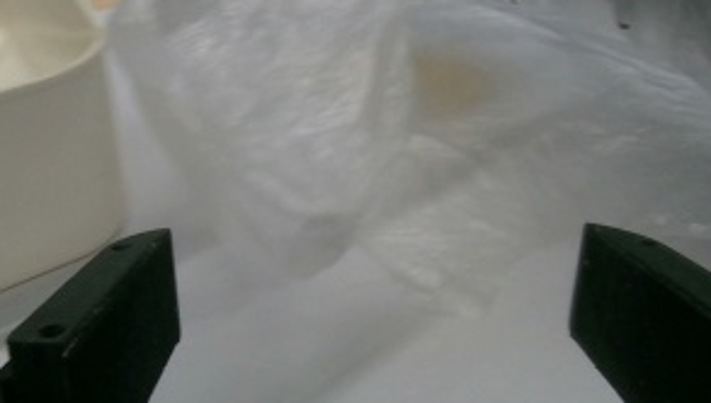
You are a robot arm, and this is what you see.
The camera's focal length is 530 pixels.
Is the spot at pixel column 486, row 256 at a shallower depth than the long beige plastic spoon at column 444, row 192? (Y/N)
No long beige plastic spoon visible
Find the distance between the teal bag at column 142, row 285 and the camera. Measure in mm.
Not found
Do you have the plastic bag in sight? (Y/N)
Y
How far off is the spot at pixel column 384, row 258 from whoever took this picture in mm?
~254 millimetres
